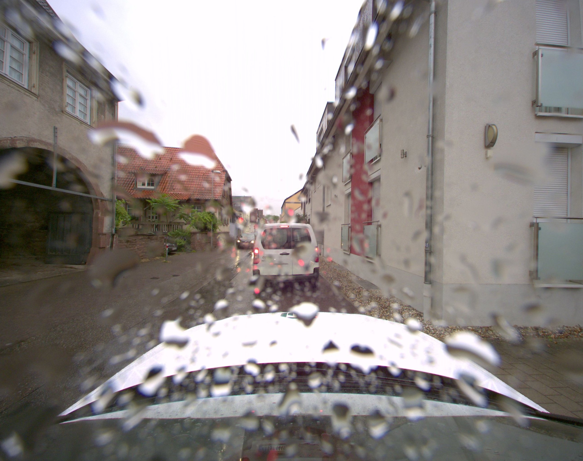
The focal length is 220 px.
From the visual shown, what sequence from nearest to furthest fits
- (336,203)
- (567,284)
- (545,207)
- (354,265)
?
(567,284) → (545,207) → (354,265) → (336,203)

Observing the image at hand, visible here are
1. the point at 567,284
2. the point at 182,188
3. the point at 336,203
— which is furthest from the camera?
the point at 182,188

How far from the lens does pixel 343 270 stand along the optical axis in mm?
8665

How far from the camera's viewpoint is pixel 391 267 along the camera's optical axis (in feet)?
17.5

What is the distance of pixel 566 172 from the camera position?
3979mm

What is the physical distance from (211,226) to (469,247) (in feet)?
55.0

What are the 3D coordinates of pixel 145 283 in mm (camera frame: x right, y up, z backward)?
(-4267, -1540, -6213)

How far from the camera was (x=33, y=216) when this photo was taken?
8195mm

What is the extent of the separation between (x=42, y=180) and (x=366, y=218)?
1179cm

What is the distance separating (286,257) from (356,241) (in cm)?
333

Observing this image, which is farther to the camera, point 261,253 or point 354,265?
point 354,265

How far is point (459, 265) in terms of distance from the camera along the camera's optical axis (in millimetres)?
3690

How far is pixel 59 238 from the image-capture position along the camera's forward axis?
8111 mm

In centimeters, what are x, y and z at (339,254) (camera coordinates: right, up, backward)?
(205, -114, -1011)

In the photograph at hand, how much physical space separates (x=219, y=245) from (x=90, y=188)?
1335 centimetres

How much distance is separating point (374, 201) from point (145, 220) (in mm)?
19064

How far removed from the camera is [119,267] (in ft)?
28.4

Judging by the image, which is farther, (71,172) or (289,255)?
(71,172)

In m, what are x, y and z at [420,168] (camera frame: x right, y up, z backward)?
(2.44, 1.17, -4.27)

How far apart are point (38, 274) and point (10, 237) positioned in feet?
9.98

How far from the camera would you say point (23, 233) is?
8.16m

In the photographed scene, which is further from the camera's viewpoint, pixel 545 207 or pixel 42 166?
pixel 42 166

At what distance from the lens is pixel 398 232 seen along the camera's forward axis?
16.6ft
